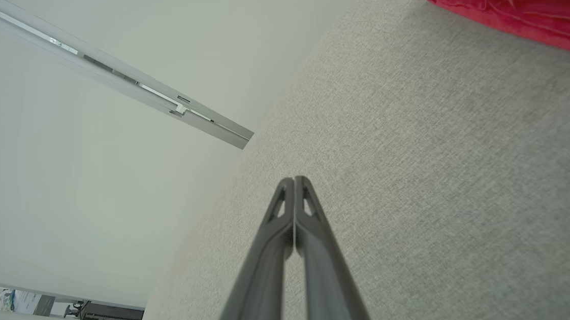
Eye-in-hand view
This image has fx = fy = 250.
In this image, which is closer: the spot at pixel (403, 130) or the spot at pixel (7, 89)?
the spot at pixel (403, 130)
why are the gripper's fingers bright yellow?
they aren't yellow, they're grey.
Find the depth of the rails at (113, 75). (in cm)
65.5 centimetres
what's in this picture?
a gripper's two fingers over a pale woven-looking surface, with some crinkly red material at the top right, a long metal track on a white background at the upper left and a bit of clutter at the bottom left.
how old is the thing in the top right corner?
i can't tell its age from a photo.
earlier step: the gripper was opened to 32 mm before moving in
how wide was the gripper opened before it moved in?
32 mm
